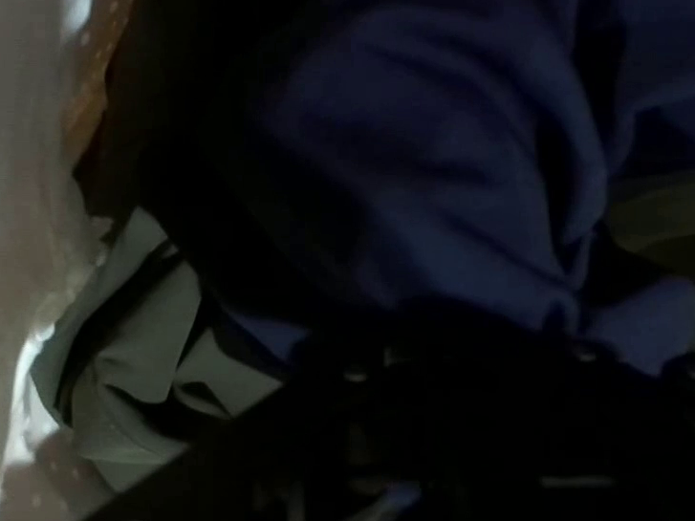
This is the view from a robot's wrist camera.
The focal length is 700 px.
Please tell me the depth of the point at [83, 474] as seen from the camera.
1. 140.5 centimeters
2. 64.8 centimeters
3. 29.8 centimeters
3. 29.8 centimeters
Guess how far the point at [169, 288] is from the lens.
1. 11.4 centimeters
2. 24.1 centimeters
2. 24.1 centimeters
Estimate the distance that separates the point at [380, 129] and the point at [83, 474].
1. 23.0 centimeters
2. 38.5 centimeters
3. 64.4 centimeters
1. 23.0 centimeters
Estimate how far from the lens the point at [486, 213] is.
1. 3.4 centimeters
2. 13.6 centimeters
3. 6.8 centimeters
2. 13.6 centimeters
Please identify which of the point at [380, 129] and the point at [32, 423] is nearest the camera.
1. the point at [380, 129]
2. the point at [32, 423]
1. the point at [380, 129]
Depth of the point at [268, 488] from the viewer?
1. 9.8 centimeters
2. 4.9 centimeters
1. 9.8 centimeters
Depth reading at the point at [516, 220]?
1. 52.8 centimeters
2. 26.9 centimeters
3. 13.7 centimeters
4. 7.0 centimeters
3. 13.7 centimeters
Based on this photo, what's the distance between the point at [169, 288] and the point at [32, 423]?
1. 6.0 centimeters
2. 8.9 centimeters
2. 8.9 centimeters
